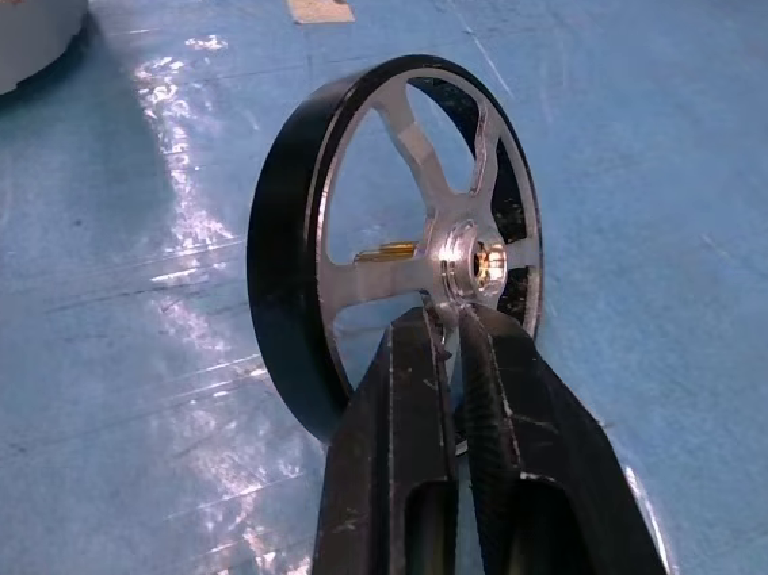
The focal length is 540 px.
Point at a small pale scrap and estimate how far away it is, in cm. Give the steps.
Position in the image: (310, 8)
Edge pixels: (288, 2), (353, 18)
Span in pixels = sqrt((353 - 288)^2 + (18 - 2)^2) = 67 px
Real span: about 2.7 cm
Depth = focal length * real span / span in pixels = 540 * 2.7 / 67 = 21.8 cm
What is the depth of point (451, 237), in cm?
11.4
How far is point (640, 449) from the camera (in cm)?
13.5
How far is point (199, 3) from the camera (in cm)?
20.4
